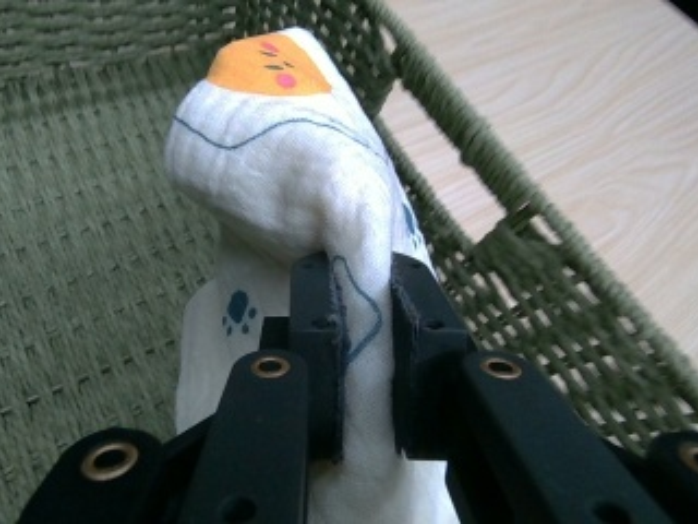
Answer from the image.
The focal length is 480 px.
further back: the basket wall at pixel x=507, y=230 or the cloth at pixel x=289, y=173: the basket wall
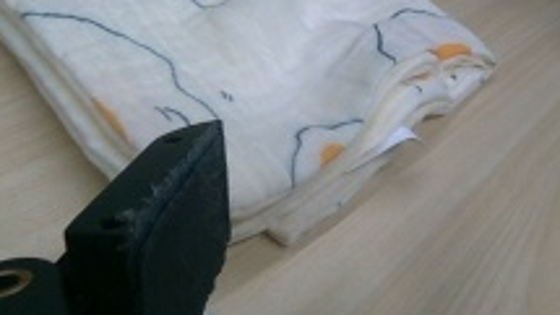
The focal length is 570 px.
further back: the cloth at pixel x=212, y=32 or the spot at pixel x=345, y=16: the spot at pixel x=345, y=16
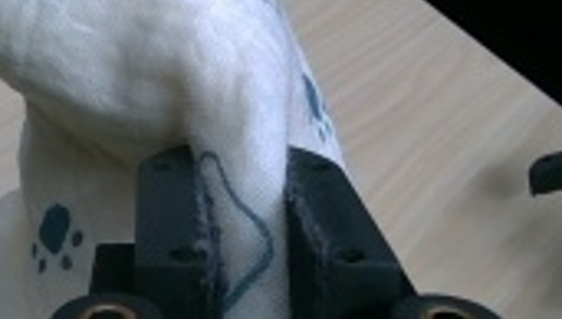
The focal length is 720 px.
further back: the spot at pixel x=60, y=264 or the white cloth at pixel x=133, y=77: the spot at pixel x=60, y=264
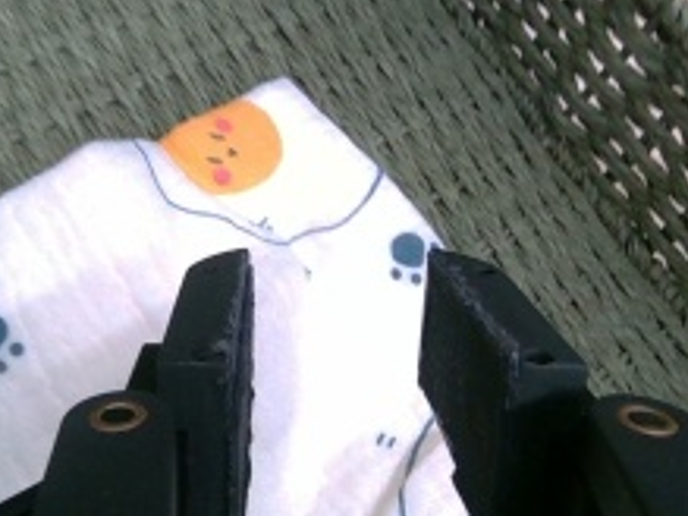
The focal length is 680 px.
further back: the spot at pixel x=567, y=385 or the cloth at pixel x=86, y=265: the cloth at pixel x=86, y=265
